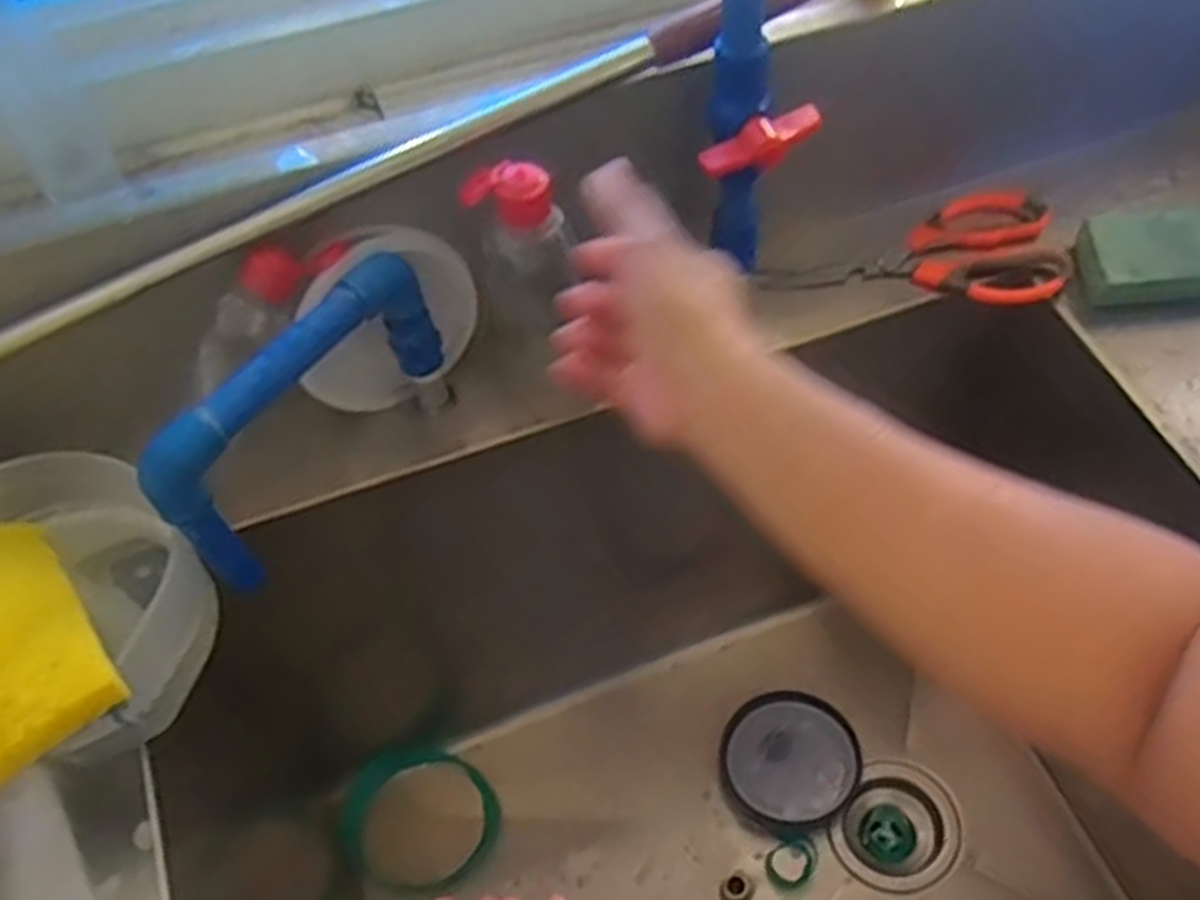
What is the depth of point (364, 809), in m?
0.870
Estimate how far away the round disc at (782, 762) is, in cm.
88.9
